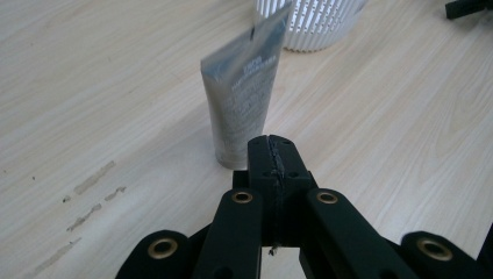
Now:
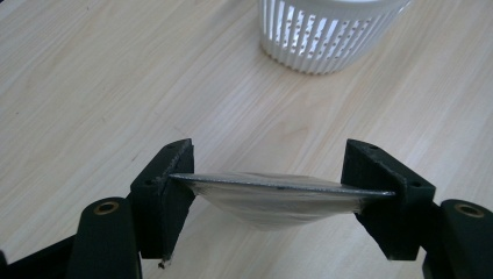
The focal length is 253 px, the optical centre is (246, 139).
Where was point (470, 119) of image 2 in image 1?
[416, 99]
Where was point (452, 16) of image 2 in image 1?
[405, 30]
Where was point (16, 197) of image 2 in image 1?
[15, 107]
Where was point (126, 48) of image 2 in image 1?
[140, 12]
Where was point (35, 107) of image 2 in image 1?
[50, 42]
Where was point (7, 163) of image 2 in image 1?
[13, 80]
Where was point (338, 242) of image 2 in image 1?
hidden
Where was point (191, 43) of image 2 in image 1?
[195, 16]
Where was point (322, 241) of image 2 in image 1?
hidden
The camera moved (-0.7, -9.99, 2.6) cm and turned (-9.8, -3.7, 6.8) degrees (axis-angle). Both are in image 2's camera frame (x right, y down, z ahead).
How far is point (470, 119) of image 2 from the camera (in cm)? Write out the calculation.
Same point in image 1: (416, 99)
Lens distortion: small
With the camera's turn undone = (416, 99) rotated by (9.8, 3.7, -6.8) degrees = (441, 26)
Parallax in y = 26 - 119 = -93 px
Pixels from centre = 26 - 139 = -113 px
Depth = (focal length * move down - pixels from centre * move ahead) / parallax = (253 * (-9.99) - (-113) * 2.6) / (-93) = (-2527.47 - (-293.8)) / (-93) = -2233.67 / (-93) = 24.0 cm
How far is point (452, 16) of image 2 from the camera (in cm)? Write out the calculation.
Same point in image 1: (405, 30)
Lens distortion: small
With the camera's turn undone = (405, 30) rotated by (9.8, 3.7, -6.8) degrees = (428, -56)
Parallax in y = -56 - 16 = -72 px
Pixels from centre = -56 - 139 = -195 px
Depth = (focal length * move down - pixels from centre * move ahead) / parallax = (253 * (-9.99) - (-195) * 2.6) / (-72) = (-2527.47 - (-507)) / (-72) = -2020.47 / (-72) = 28.1 cm
